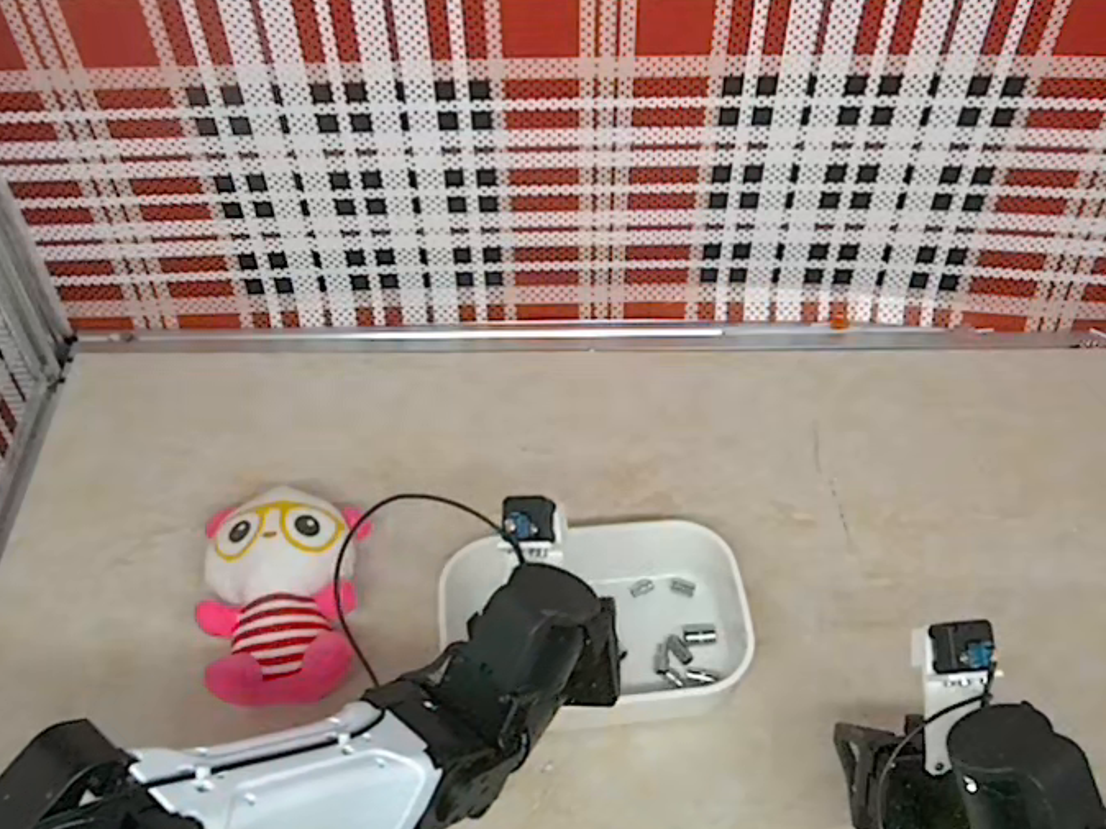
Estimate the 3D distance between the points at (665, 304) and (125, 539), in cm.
58.8
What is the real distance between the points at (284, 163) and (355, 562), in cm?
39.1
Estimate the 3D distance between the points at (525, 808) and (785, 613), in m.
0.280
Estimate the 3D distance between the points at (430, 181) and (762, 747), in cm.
60.5
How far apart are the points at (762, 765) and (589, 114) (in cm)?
59.0
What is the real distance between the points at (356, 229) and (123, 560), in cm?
39.1
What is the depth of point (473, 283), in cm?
126.3
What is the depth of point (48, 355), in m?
1.247
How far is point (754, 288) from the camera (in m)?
1.280
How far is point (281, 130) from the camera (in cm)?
109.8
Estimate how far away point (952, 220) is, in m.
1.194
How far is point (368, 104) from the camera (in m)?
1.080
